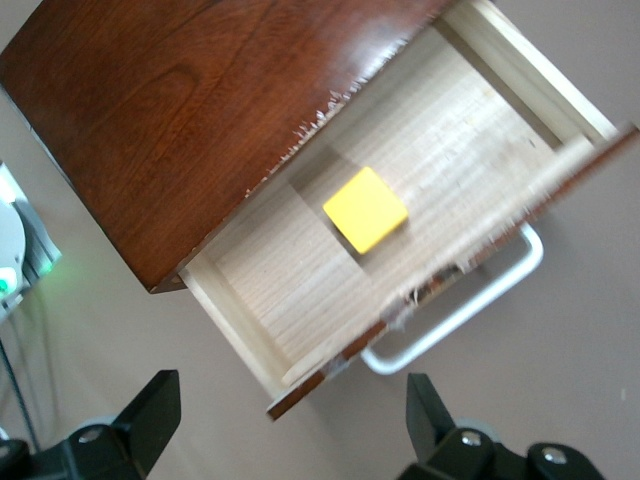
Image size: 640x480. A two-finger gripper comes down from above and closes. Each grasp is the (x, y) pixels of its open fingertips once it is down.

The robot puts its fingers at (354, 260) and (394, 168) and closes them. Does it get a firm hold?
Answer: Yes

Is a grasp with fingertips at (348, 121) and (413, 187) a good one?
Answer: No

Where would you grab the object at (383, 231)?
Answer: [[337, 240], [401, 183]]

